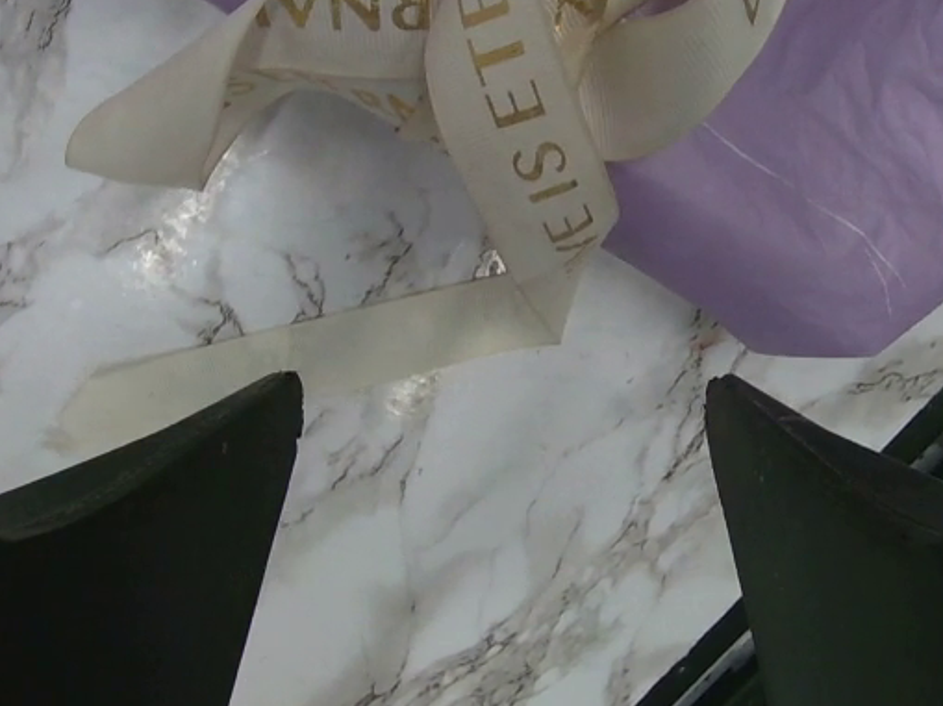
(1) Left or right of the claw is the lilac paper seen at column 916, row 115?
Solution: right
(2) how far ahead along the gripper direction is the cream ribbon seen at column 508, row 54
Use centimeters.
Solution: 2.5 centimeters
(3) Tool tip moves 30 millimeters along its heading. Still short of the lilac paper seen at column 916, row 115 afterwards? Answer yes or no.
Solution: yes
